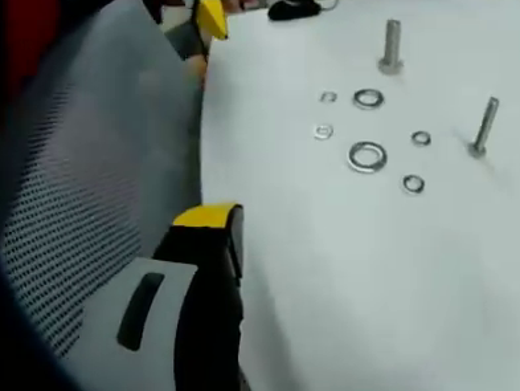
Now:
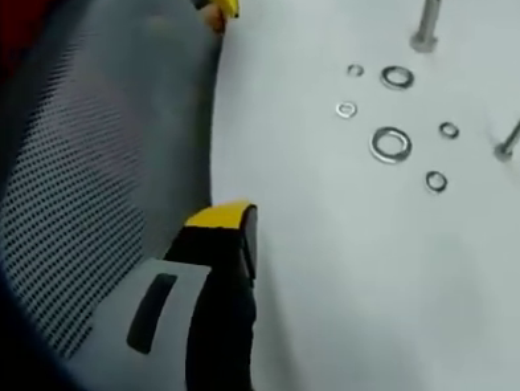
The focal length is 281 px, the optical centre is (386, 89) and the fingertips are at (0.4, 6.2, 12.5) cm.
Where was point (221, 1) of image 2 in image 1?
[211, 27]
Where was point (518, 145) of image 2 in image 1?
[487, 139]
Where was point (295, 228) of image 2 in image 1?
[285, 239]
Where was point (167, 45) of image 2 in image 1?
[156, 87]
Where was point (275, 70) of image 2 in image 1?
[256, 103]
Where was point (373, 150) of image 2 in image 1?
[351, 163]
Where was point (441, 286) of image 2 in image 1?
[429, 282]
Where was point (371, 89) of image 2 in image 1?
[344, 111]
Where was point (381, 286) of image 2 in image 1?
[371, 287]
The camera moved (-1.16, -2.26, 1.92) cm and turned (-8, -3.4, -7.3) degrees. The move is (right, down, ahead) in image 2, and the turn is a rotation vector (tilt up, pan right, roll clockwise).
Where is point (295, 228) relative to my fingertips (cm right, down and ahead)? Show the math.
In image 1: (285, 239)
Lens distortion: noticeable, but triangulation still works here
Corrected for the turn = (285, 239) rotated by (8, 3.4, 7.3) degrees = (294, 178)
Disparity in y = 178 - 228 = -50 px
Pixels from centre = 178 - 89 = 89 px
Depth = (focal length · move down - pixels from centre · move ahead) / disparity = (281 · (-2.26) - 89 · 1.92) / (-50) = (-635.06 - 170.88) / (-50) = -805.94 / (-50) = 16.1 cm
Right of the camera ≈ -5.9 cm
Down from the camera ≈ 9.1 cm
Offset = (right, down, depth) - fingertips = (-5.9, 9.1, 16.1) - (0.4, 6.2, 12.5) = (-6.3, 2.9, 3.6) cm
Would the fingertips close on that exact spot? no
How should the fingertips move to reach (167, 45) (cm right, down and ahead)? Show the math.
In image 1: (156, 87)
Lens distortion: too large to triangulate
Depth by eye ≈ 21.1 cm
Right of the camera ≈ -21.4 cm
Down from the camera ≈ -4.3 cm
Offset = (right, down, depth) - fingertips = (-21.4, -4.3, 21.1) - (0.4, 6.2, 12.5) = (-21.8, -10.5, 8.6) cm
Would the fingertips close on that exact spot? no
